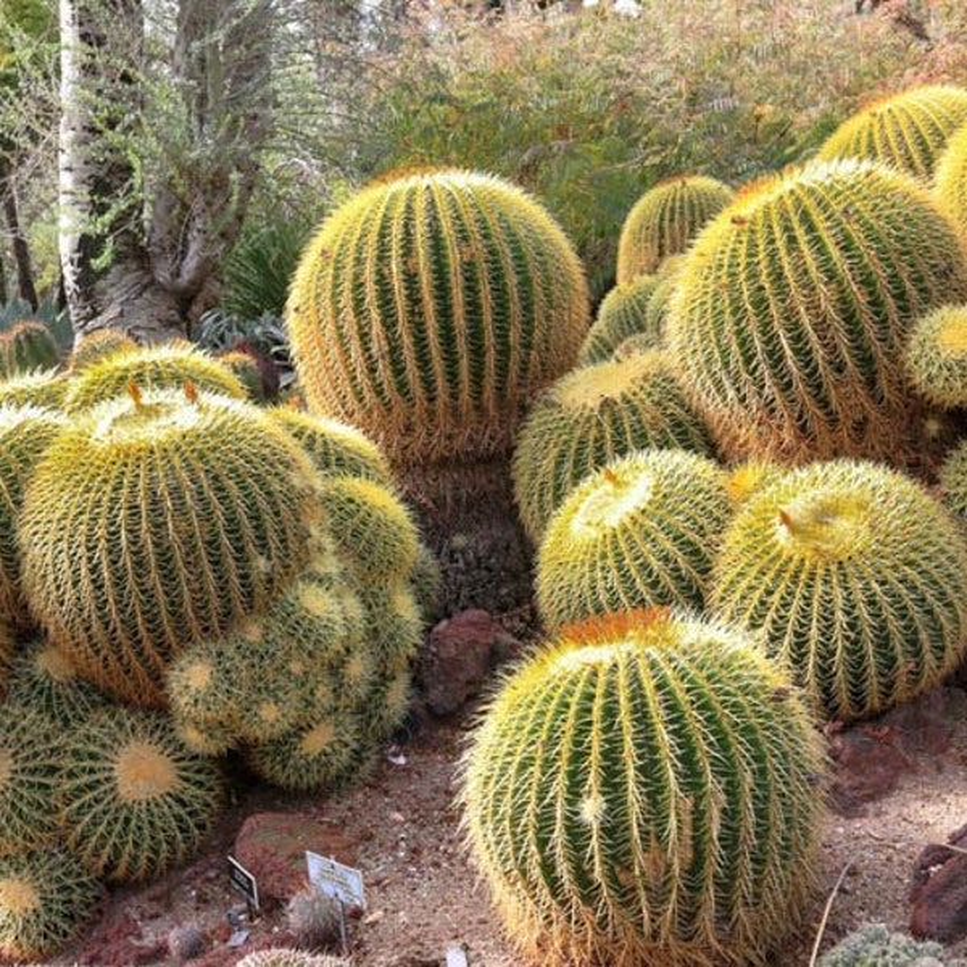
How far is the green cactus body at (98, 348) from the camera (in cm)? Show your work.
Edges: (68, 366), (134, 339)
Real span ≈ 25.6 cm
Apparent span = √((134 - 68)² + (366 - 339)²) = 71 px
Focal length ≈ 1360 px
Depth = focal length · real span / apparent span = 1360 · 25.6 / 71 = 490.4 cm
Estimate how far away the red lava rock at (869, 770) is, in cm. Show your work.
Edges: (856, 727), (856, 814)
Real span ≈ 19.6 cm
Apparent span = 814 - 727 = 87 px
Depth = focal length · real span / apparent span = 1360 · 19.6 / 87 = 306.4 cm
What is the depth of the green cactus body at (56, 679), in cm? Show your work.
Edges: (17, 657), (83, 718)
Real span ≈ 21.8 cm
Apparent span = √((83 - 17)² + (718 - 657)²) = 90 px
Depth = focal length · real span / apparent span = 1360 · 21.8 / 90 = 329.4 cm
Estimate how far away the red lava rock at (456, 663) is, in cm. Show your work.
Edges: (471, 609), (441, 717)
Real span ≈ 31.2 cm
Apparent span = √((471 - 441)² + (717 - 609)²) = 112 px
Depth = focal length · real span / apparent span = 1360 · 31.2 / 112 = 378.9 cm
